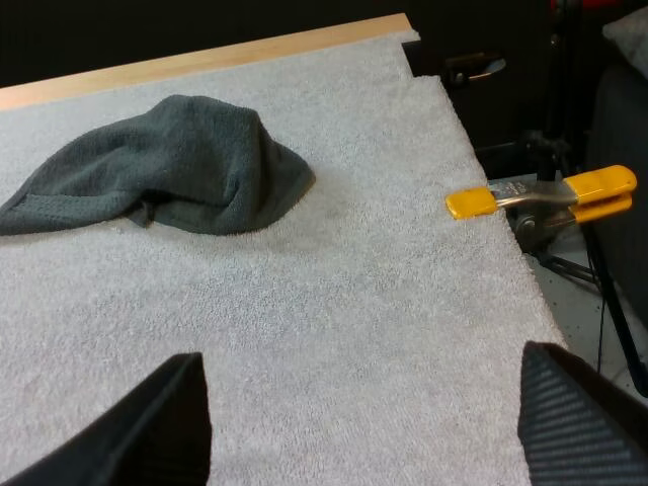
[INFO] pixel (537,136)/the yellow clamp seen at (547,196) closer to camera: The yellow clamp seen at (547,196)
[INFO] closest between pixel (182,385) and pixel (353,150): Pixel (182,385)
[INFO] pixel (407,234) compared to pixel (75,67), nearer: Pixel (407,234)
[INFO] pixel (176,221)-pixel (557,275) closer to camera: Pixel (176,221)
